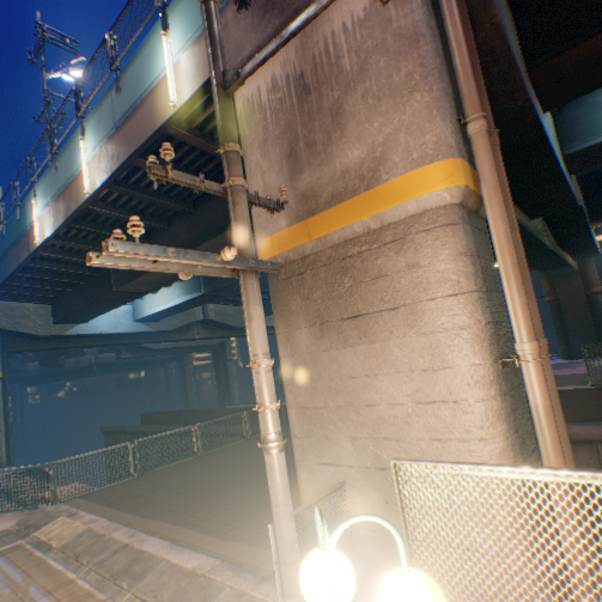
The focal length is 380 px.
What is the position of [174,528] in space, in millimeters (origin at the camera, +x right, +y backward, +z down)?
(-2568, -7365, 4589)

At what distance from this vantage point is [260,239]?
624 centimetres

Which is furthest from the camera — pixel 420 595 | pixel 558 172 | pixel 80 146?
pixel 80 146

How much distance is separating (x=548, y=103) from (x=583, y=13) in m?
1.92

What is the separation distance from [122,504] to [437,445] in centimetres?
858

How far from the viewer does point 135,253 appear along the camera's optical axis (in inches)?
111

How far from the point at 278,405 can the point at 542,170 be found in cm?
1026

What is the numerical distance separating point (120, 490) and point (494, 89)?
513 inches

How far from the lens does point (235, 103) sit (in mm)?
7014

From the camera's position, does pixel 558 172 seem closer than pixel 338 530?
No

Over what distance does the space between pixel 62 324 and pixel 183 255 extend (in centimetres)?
2534

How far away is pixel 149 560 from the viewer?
20.0 feet

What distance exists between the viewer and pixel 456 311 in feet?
14.4

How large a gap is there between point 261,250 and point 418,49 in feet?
10.8

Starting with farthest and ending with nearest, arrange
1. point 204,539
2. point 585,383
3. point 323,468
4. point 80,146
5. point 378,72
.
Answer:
point 585,383, point 80,146, point 204,539, point 323,468, point 378,72

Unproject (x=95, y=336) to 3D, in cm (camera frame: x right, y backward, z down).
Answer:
(-1492, -2659, 263)

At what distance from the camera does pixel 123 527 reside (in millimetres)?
7583

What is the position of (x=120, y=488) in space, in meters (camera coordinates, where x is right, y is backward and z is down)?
(-5.36, -10.76, 5.57)

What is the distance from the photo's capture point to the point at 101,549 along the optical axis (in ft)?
22.5

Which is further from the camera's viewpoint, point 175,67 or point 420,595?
point 175,67

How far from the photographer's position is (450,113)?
4671 millimetres

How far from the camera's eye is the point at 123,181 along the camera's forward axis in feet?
40.0

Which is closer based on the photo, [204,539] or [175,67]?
[204,539]
